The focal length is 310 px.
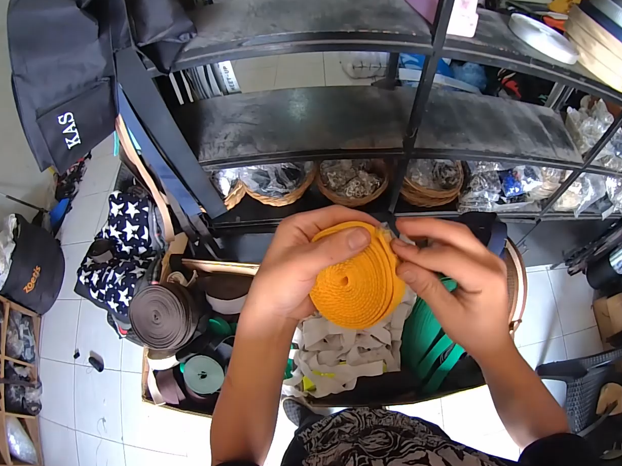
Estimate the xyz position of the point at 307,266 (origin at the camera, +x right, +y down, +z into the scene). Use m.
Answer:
(-0.003, 0.024, 0.227)

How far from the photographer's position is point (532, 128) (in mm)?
678

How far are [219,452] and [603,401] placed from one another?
162.2 cm

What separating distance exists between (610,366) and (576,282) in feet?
2.173

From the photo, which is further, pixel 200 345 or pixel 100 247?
pixel 100 247

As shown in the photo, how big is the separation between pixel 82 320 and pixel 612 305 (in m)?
3.130

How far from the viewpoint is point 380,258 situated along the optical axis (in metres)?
0.218

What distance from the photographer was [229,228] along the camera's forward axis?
898 mm

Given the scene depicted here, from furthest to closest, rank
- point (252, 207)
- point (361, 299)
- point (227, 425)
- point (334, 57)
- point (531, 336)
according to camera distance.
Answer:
point (334, 57) > point (531, 336) > point (252, 207) > point (227, 425) > point (361, 299)

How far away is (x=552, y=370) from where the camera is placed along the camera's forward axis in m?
0.992

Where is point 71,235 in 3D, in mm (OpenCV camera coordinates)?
(-1784, -25, 1802)

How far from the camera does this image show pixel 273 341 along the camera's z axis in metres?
0.269

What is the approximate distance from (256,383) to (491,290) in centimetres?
23.1

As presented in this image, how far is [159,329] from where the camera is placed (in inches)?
22.84

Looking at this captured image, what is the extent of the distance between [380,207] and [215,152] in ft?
1.587

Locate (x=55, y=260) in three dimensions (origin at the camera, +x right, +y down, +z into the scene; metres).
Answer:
(-1.906, 0.150, 1.717)

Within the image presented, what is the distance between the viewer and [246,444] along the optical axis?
279 mm

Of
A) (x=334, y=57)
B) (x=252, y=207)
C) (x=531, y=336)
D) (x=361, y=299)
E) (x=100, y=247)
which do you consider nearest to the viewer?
(x=361, y=299)

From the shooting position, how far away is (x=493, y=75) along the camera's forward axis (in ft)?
6.261

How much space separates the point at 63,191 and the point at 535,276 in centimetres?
334.0

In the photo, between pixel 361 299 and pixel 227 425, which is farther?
pixel 227 425

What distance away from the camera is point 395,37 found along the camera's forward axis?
1.323 ft

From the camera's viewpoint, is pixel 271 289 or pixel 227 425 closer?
pixel 271 289
